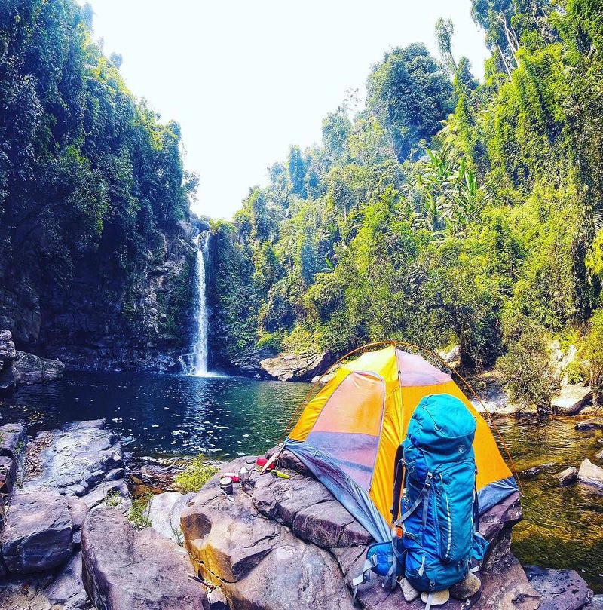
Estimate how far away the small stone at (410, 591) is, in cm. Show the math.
Edges: (400, 580), (416, 598)
True size ≈ 20.0 cm
Size in the image = √((416 − 400)² + (598 − 580)²) = 24 px
Focal length ≈ 370 px
Depth = focal length × true size / size in the image = 370 × 20.0 / 24 = 308.3 cm
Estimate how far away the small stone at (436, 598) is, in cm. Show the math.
Edges: (420, 599), (449, 595)
True size ≈ 24.0 cm
Size in the image = √((449 − 420)² + (599 − 595)²) = 29 px
Depth = focal length × true size / size in the image = 370 × 24.0 / 29 = 306.2 cm
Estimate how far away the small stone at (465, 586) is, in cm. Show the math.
Edges: (453, 598), (478, 577)
True size ≈ 27.7 cm
Size in the image = √((478 − 453)² + (598 − 577)²) = 33 px
Depth = focal length × true size / size in the image = 370 × 27.7 / 33 = 310.6 cm
